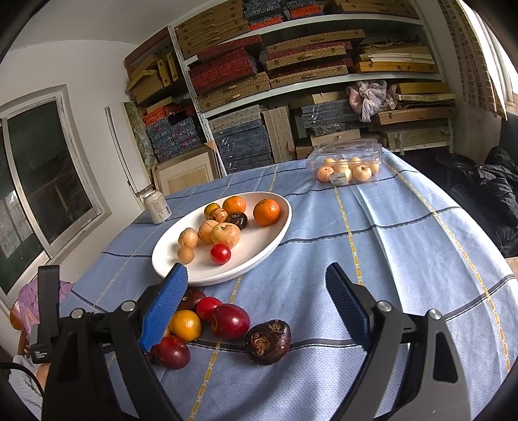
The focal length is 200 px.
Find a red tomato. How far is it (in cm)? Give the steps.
Position in the image: (220, 253)
Endpoints: (213, 246), (228, 261)
Size in the image = √((228 − 213)² + (261 − 246)²) = 21 px
Physical size ≈ 3.0 cm
Depth = focal length × physical size ÷ size in the image = 200 × 3.0 ÷ 21 = 28.6 cm
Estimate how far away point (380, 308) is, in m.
0.063
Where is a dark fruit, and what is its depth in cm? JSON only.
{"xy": [267, 342], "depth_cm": 15.2}
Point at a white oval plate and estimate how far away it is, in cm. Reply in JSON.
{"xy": [258, 242], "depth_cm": 31.3}
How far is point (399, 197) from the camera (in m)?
0.293
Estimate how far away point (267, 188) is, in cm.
51.4
